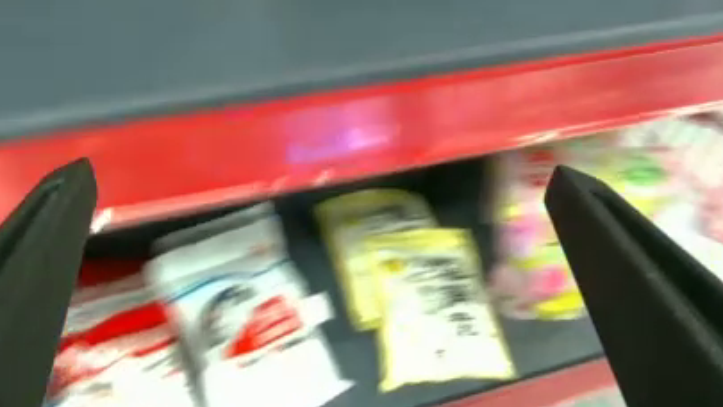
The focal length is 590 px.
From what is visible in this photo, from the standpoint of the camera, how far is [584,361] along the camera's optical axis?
2.218ft

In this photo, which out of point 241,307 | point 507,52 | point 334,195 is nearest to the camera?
point 507,52

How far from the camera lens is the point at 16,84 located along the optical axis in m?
0.238

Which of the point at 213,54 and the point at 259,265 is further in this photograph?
the point at 259,265

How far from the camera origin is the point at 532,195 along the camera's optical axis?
603mm

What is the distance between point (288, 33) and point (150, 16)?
0.073 m

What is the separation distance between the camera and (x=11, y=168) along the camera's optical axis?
214 millimetres

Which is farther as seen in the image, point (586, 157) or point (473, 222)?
point (473, 222)

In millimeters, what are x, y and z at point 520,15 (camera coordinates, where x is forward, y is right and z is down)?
(306, 78, -93)

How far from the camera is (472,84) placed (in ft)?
0.899

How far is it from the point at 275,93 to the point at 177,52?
0.186 ft

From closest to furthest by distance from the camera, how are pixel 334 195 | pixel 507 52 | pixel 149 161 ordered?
pixel 149 161 < pixel 507 52 < pixel 334 195

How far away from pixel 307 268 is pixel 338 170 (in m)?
0.451

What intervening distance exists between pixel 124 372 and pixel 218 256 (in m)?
0.156

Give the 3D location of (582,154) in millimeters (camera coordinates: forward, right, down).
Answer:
(619, 217, -48)

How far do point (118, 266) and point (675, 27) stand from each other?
572mm

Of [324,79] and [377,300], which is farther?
[377,300]

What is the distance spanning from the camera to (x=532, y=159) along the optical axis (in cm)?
60.1

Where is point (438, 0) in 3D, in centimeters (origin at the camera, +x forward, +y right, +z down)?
(31.2, 3.9, -10.4)

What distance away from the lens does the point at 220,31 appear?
0.920ft

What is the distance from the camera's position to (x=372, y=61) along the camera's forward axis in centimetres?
26.4

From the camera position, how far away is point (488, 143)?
286 millimetres

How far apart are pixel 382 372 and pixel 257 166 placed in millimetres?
424
